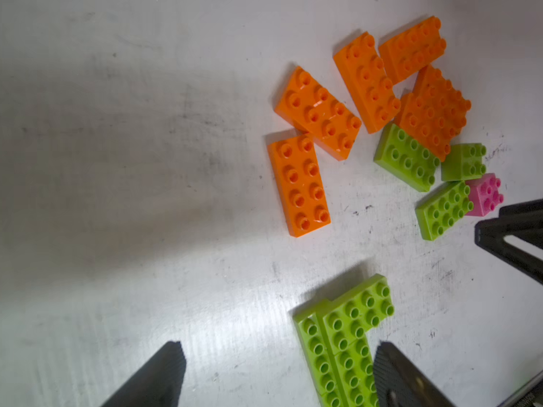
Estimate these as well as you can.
(1) Check: the orange brick at x=359, y=62 lies to the left of the end effector?
Solution: No
(2) Distance of the small pink brick at x=485, y=195 from the gripper fingertips? No need to be exact.
Solution: approx 10 inches
(3) What left/right and up/down correction puts the small green square brick at x=408, y=160 dead ahead of the jaws? No need to be exact.
Solution: I'd say 4 inches right and 1 inch up.
(4) How deep is the orange brick at x=359, y=62 relative to the fingertips, in the gripper's pointing direction? No need to be exact.
Solution: I'd say 6 inches.
(5) Could you estimate how far the small green square brick at x=408, y=160 is from the camera? No need to be exact.
Solution: The camera is 8 inches from the small green square brick at x=408, y=160.
